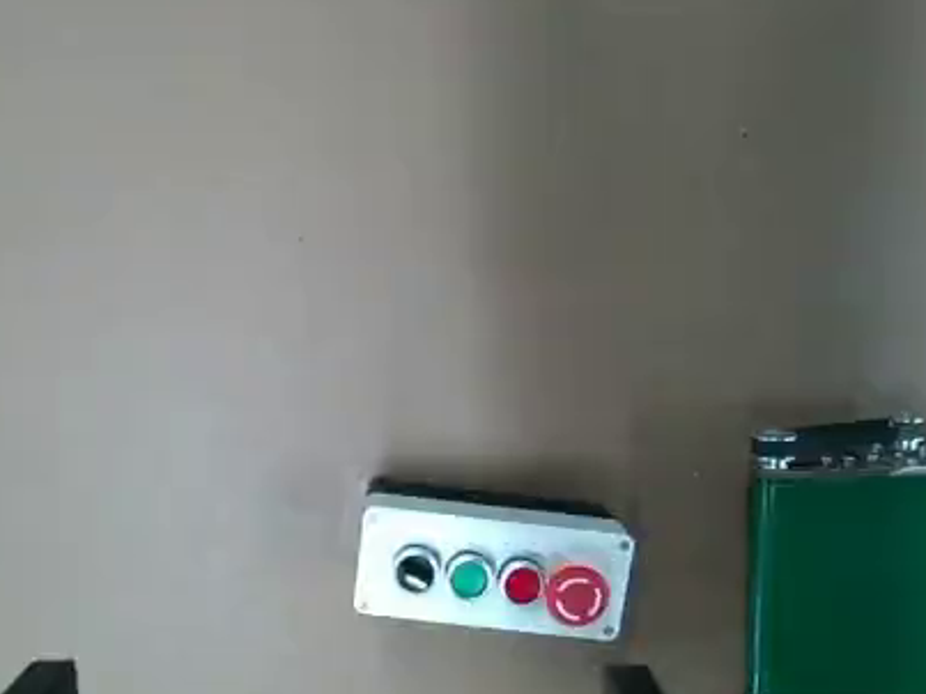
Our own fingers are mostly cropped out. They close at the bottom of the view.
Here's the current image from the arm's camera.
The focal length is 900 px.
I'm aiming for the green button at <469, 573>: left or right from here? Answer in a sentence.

To reach the green button at <469, 573>, the hand has to go right.

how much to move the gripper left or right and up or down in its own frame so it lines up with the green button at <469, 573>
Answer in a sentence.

The in-plane displacement from the gripper axis to the green button at <469, 573> amounts to 4.8 cm right and 11.2 cm down.

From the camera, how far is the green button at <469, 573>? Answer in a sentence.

The depth of the green button at <469, 573> is 55.0 cm.

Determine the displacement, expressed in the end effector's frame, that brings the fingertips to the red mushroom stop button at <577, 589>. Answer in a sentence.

In gripper coordinates, the offset from the fingertips to the red mushroom stop button at <577, 589> is 11.3 cm right, 11.9 cm down and 37.5 cm forward.

